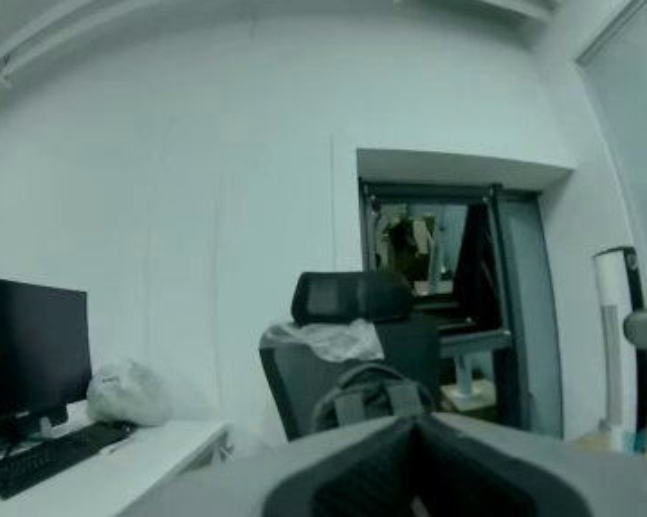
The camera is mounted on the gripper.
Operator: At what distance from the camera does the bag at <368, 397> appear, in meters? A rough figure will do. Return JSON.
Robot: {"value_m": 0.52}
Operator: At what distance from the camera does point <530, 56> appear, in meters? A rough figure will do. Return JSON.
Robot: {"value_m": 1.19}
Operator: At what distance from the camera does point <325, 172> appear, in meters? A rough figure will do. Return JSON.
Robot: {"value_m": 1.08}
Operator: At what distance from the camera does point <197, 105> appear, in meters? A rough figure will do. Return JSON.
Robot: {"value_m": 1.23}
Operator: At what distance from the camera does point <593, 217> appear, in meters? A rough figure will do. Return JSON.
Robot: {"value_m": 0.90}
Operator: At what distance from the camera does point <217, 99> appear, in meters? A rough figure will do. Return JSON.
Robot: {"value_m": 1.23}
